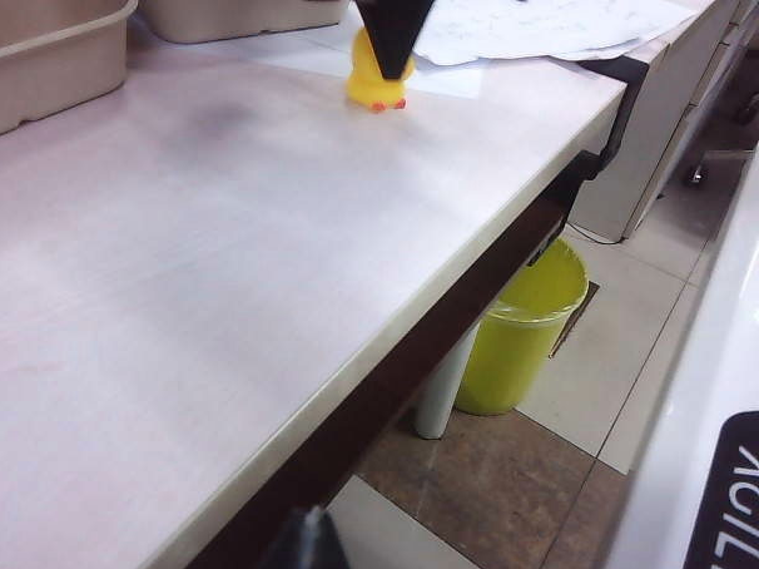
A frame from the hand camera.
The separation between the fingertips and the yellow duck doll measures 304 mm.
